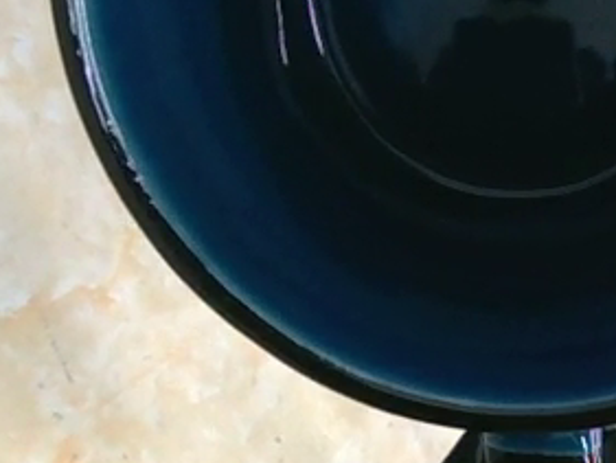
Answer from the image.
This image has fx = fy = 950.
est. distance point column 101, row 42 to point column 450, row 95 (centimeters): 5
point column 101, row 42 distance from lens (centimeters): 11
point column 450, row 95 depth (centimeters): 14
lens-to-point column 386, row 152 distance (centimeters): 15
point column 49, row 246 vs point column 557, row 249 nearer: point column 557, row 249
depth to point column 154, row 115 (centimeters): 12
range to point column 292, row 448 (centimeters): 43
